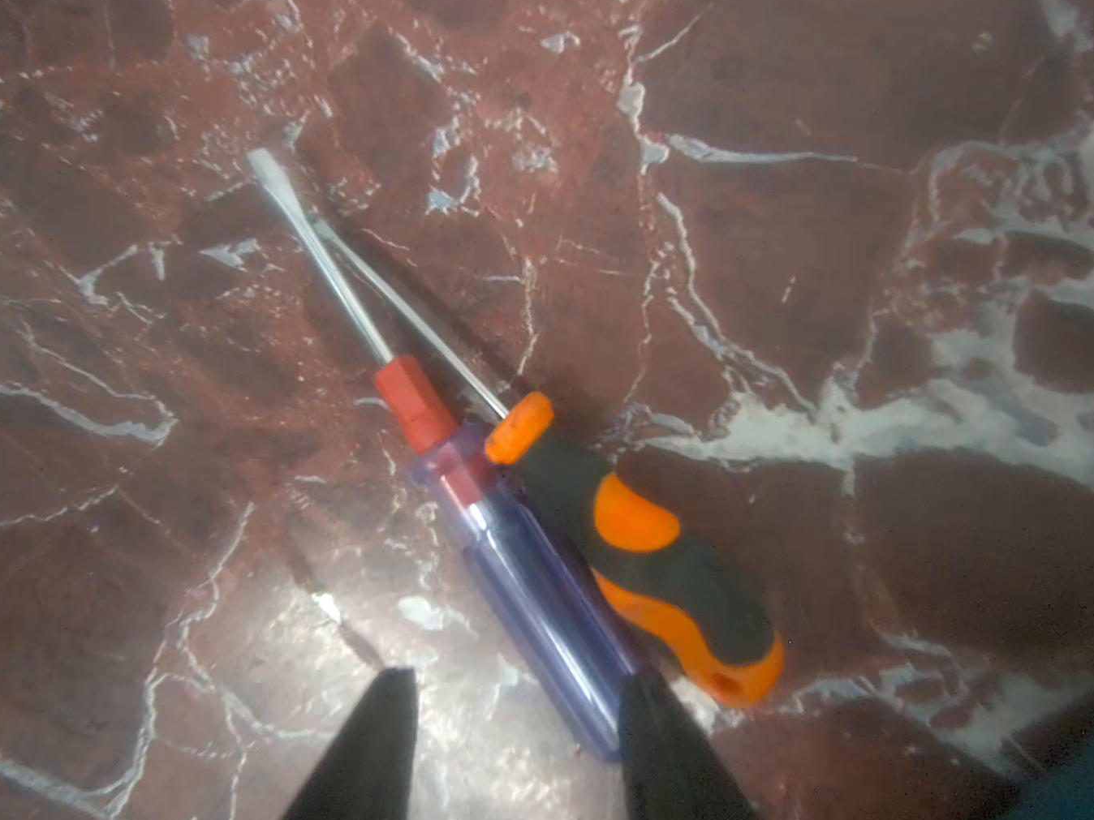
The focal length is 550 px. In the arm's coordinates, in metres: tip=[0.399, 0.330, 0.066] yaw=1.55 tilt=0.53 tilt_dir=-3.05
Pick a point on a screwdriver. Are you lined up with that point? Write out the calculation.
Screwdriver: pixel (536, 584)
Going straight down, the gripper lands at: (528, 627)
Gap right in the image ~ 0.002 m
Gap up in the image ~ 0.009 m
Image right, in the arm's axes = (cos(yaw), sin(yaw)) = (cos(1.55), sin(1.55)) = (0.021, 1.000)
Image up, in the arm's axes = (-sin(yaw), cos(yaw)) = (-1.000, 0.021)
Move = gap right * image right + gap up * image up = 0.002 * (0.021, 1.000) + 0.009 * (-1.000, 0.021) = (-0.009, 0.002) m
Target = tip + move = (0.399, 0.330) + (-0.009, 0.002) = (0.390, 0.332) m
Distance to move = sqrt((-0.009)**2 + 0.002**2) = 0.009 m
Lined up (within 0.02 m)? 0.009 < 0.02, so yes
